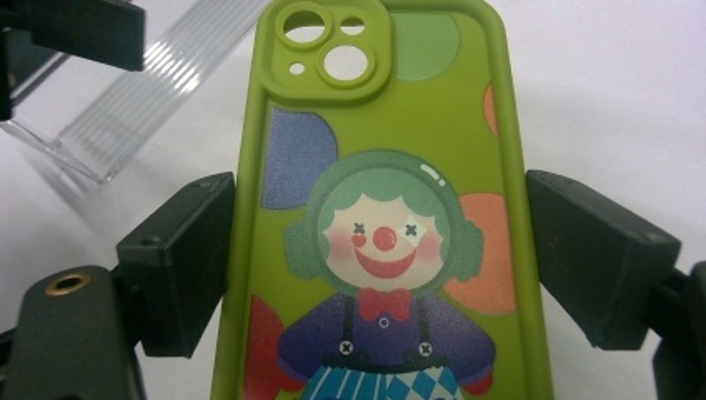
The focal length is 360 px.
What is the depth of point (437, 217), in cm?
8.3
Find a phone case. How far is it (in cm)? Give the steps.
Position in the image: (383, 305)
Endpoints: (237, 200), (527, 200)
Span in the image = 527 - 237 = 290 px
True span ≈ 6.6 cm
Distance from the camera = focal length · true span / span in the image = 360 · 6.6 / 290 = 8.2 cm
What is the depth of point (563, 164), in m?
0.161
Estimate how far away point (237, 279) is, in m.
0.079
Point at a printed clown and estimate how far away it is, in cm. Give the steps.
Position in the image: (385, 344)
Endpoints: (297, 275), (475, 275)
Span in the image = 475 - 297 = 178 px
True span ≈ 3.9 cm
Distance from the camera = focal length · true span / span in the image = 360 · 3.9 / 178 = 7.9 cm
